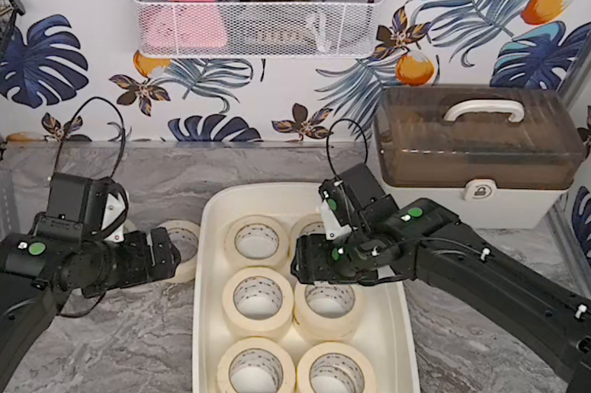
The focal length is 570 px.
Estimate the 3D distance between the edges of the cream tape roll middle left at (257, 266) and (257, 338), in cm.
12.2
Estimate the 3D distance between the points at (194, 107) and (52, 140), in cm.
34.2
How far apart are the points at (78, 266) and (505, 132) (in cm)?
75.3
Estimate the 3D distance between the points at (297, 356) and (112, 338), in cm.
31.5
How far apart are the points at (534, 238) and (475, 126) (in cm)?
28.1
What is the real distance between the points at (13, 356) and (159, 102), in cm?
76.9
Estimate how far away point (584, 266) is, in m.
1.102
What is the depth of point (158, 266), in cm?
71.8
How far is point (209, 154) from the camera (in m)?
1.225
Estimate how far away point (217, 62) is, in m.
1.109
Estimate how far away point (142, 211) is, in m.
1.136
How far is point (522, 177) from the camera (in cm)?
98.0
